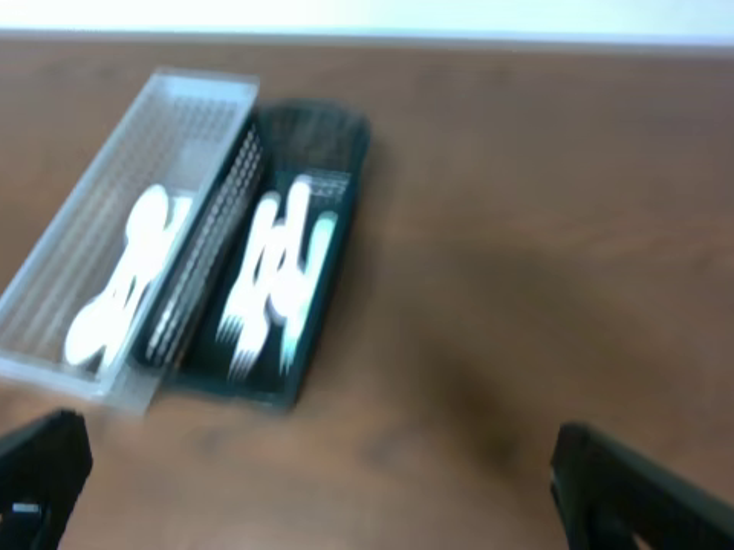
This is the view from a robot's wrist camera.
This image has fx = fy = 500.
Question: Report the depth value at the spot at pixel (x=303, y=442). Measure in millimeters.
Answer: Approximately 396 millimeters.

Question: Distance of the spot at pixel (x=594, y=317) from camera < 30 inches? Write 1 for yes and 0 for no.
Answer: 1

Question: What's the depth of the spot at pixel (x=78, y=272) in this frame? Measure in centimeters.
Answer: Approximately 43 centimeters.

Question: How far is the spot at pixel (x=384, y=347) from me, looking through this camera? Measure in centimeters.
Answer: Approximately 44 centimeters.

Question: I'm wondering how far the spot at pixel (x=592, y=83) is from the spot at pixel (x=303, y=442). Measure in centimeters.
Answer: Approximately 54 centimeters.

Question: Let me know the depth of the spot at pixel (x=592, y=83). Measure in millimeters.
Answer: Approximately 631 millimeters.

